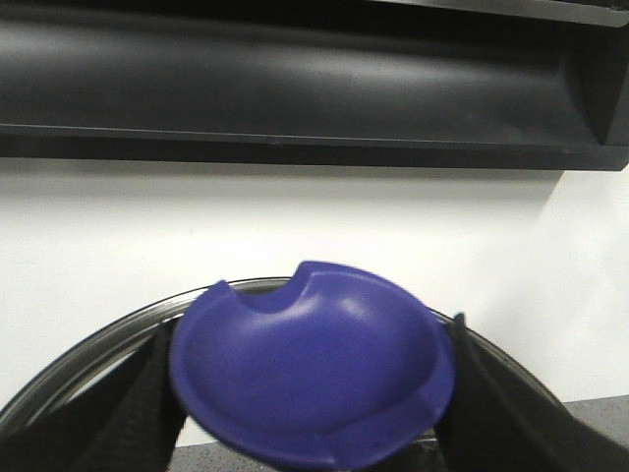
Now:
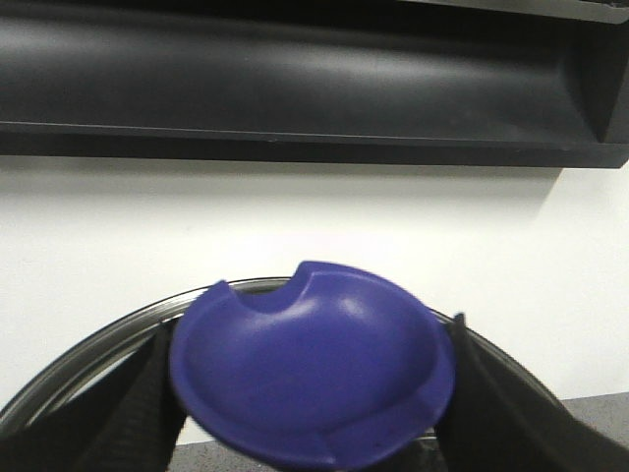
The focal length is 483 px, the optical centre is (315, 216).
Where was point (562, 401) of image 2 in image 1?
[563, 403]
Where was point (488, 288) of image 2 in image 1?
[489, 290]
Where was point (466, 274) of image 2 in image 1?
[467, 276]
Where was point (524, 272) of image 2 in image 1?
[524, 274]
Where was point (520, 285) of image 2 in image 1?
[520, 287]
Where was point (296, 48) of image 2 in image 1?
[297, 51]
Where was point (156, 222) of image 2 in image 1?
[158, 224]
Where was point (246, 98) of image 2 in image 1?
[247, 101]
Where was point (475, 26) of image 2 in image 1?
[477, 28]
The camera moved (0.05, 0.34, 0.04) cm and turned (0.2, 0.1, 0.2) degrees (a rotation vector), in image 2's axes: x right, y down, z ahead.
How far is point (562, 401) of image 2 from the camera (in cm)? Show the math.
Same point in image 1: (563, 403)
Lens distortion: small
With the camera's turn undone = (563, 403) rotated by (-0.2, -0.1, -0.2) degrees = (563, 404)
Disparity in y = 404 - 401 = 3 px, too small to triangulate
Estimated depth ≈ 57.9 cm
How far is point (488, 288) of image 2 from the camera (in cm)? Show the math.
Same point in image 1: (489, 290)
Lens distortion: small
With the camera's turn undone = (489, 290) rotated by (-0.2, -0.1, -0.2) degrees = (488, 291)
Disparity in y = 291 - 288 = 3 px, too small to triangulate
Estimated depth ≈ 51.1 cm
